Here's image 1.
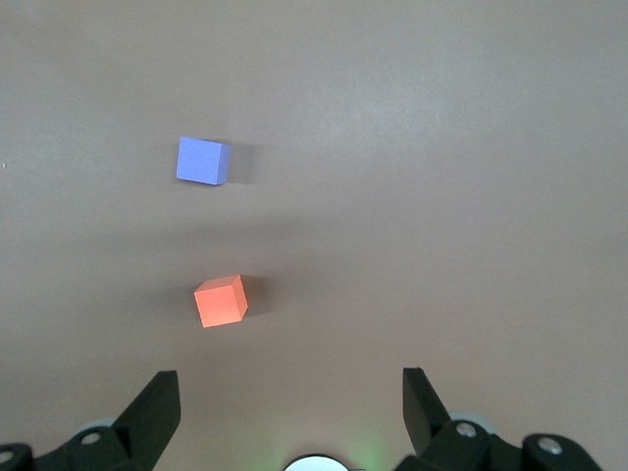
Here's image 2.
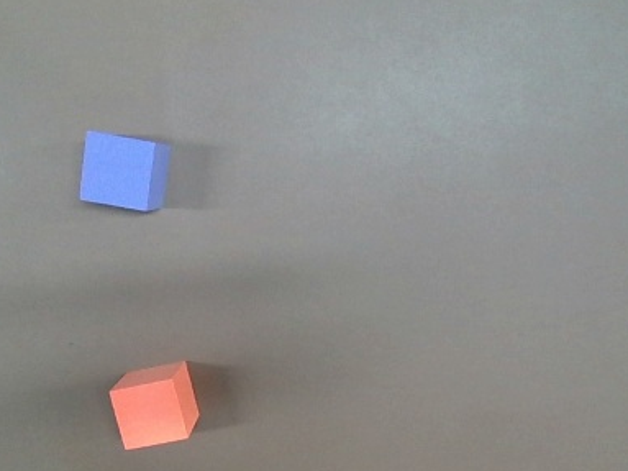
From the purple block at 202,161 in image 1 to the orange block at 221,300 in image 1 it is 21.5 cm.
